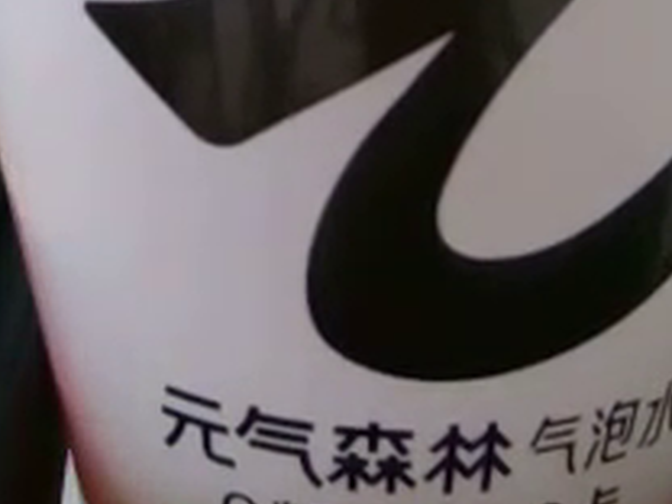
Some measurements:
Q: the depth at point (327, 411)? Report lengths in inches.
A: 2.9 in.
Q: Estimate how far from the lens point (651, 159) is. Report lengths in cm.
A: Looks like 6.5 cm.
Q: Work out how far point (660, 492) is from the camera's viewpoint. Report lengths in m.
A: I'd estimate 0.087 m.
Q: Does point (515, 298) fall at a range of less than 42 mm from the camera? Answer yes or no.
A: no
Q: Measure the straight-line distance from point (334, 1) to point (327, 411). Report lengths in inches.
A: Close to 1.2 in.
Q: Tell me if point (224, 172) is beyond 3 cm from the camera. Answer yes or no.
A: yes
